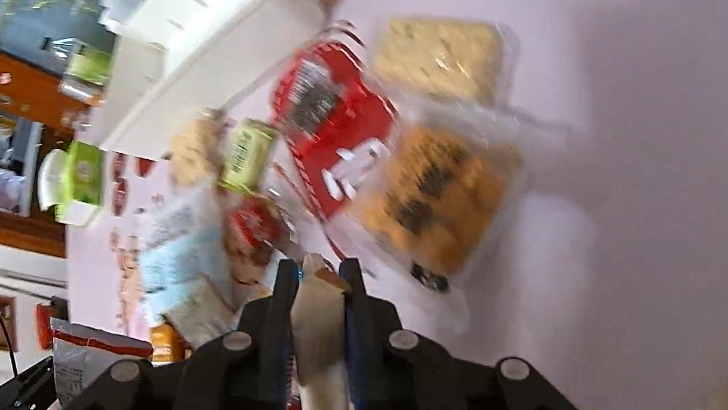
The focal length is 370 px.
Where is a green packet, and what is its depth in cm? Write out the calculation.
Location: (249, 154)
Opposite edges: (234, 192), (259, 120)
Apparent size = √((259 - 234)² + (192 - 120)²) = 76 px
Physical size ≈ 7.1 cm
Depth = focal length · physical size / apparent size = 370 · 7.1 / 76 = 34.6 cm
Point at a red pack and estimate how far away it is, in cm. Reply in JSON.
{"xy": [334, 127], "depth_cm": 29.1}
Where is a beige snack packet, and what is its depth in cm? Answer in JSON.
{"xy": [325, 390], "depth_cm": 8.9}
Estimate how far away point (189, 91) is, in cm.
35.4
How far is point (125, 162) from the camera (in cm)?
54.5
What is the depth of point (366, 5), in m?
0.313
